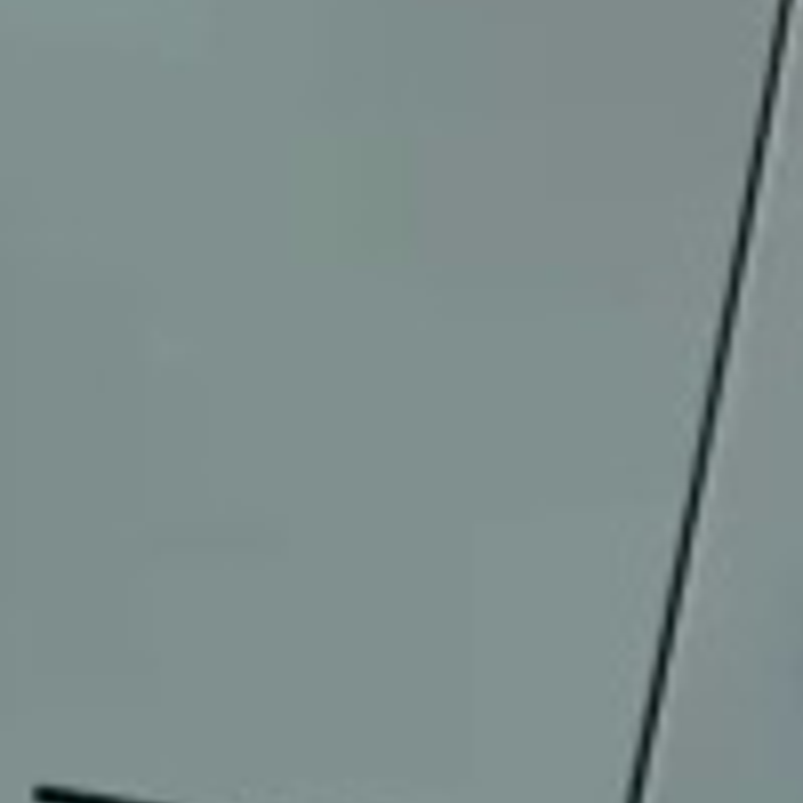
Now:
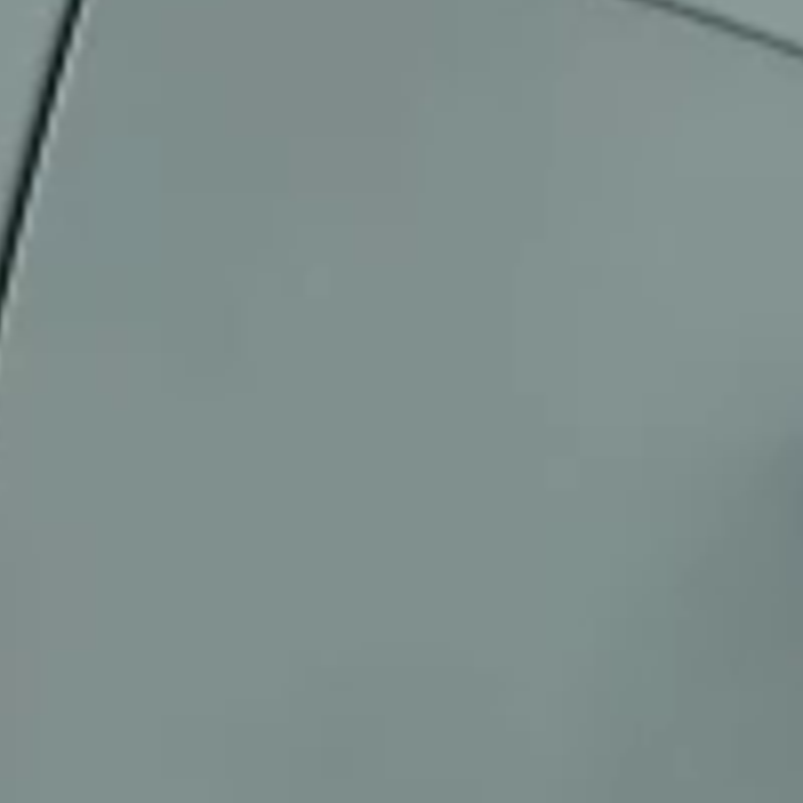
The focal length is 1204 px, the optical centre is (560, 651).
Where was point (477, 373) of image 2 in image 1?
out of view
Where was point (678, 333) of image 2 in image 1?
out of view
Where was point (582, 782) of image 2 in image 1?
out of view
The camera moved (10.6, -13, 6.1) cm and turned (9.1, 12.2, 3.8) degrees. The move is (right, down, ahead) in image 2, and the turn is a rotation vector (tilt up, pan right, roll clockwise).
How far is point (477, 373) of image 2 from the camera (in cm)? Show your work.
In image 1: out of view, so can't triangulate
Depth by eye ≈ 16.6 cm
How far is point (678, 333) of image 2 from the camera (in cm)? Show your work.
In image 1: out of view, so can't triangulate
Depth by eye ≈ 17.7 cm
